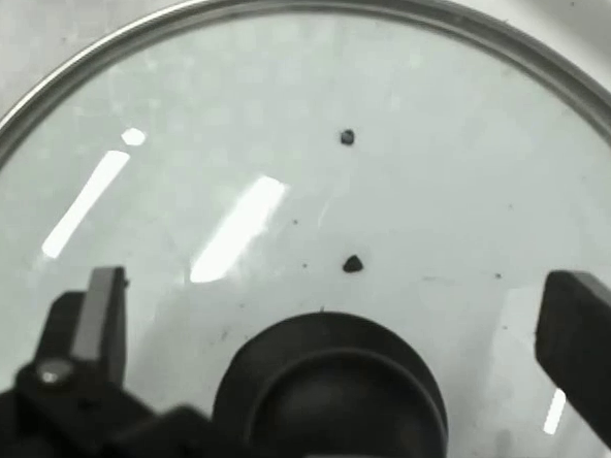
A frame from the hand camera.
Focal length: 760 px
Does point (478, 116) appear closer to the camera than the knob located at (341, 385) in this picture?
No
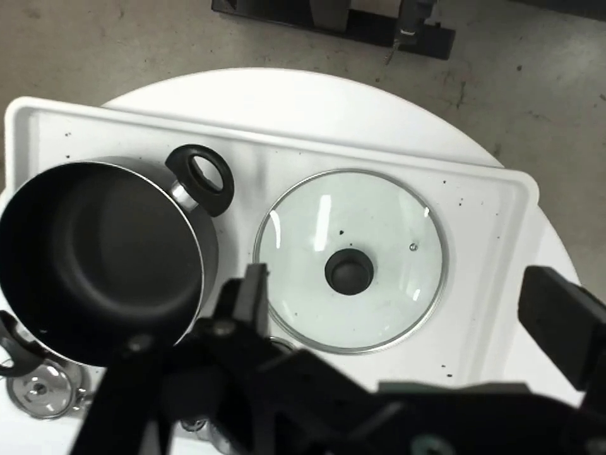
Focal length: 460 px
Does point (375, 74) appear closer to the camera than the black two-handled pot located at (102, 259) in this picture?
No
